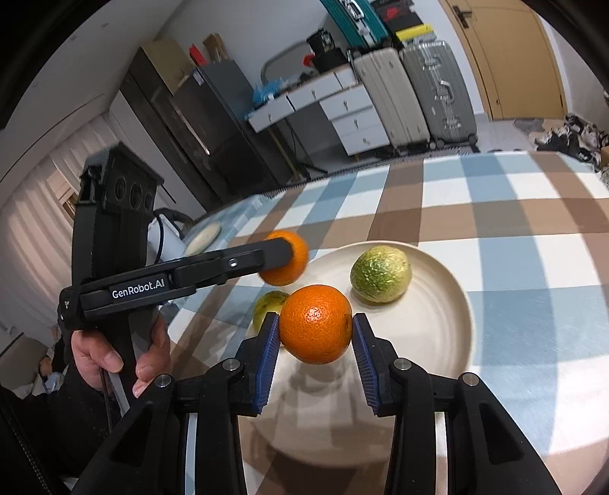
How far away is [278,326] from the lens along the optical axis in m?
0.12

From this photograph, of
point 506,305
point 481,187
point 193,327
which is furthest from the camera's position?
point 193,327

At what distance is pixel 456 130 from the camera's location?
1.11 m

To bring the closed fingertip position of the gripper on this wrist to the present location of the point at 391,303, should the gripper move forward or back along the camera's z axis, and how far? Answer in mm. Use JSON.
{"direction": "forward", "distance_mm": 51}

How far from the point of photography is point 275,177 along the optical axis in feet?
6.30

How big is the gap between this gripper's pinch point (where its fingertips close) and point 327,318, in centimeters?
2.1

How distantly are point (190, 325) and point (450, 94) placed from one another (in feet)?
5.30

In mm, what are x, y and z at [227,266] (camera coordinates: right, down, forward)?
(-47, 1, 119)

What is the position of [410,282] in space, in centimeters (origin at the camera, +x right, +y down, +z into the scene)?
(7.2, 1.4, 16.9)

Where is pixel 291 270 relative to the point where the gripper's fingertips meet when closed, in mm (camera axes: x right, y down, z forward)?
(-18, -32, 39)

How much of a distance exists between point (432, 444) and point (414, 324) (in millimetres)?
126

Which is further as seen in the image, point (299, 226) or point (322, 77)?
point (322, 77)

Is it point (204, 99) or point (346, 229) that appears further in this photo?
point (204, 99)

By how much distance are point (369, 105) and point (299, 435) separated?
1644mm

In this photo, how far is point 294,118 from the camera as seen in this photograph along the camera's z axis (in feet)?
5.75

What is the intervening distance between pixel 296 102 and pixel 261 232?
1452 mm

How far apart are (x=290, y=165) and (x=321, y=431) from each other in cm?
214.1

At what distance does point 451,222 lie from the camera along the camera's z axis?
211mm

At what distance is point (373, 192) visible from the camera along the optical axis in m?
0.33

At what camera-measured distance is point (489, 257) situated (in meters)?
0.16

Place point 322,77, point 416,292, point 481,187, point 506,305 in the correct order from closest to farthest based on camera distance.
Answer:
point 506,305, point 416,292, point 481,187, point 322,77

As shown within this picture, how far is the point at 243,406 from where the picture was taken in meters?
0.06

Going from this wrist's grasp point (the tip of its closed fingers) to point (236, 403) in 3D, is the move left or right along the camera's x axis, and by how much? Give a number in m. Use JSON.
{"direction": "left", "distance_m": 0.026}

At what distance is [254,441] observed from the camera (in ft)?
0.48

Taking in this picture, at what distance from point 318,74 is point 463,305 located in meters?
1.81

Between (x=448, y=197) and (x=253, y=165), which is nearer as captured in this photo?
(x=448, y=197)

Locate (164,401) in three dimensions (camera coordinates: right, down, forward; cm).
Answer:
(-4.7, 4.3, 5.3)
